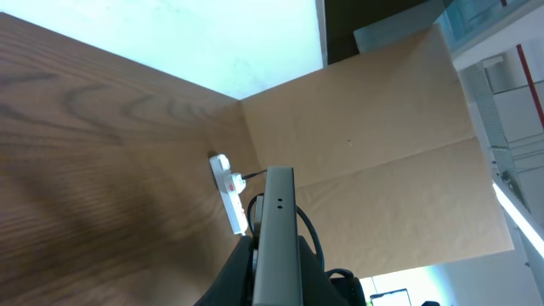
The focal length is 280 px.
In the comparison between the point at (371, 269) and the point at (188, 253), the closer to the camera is the point at (188, 253).
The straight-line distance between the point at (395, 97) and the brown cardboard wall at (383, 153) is 0.204m.
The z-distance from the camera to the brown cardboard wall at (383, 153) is 1.002m.
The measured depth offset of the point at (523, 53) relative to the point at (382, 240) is 1.420m.
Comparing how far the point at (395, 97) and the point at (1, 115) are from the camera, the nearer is the point at (1, 115).
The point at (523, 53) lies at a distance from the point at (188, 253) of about 3.259m.
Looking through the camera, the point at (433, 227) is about 0.981m away.
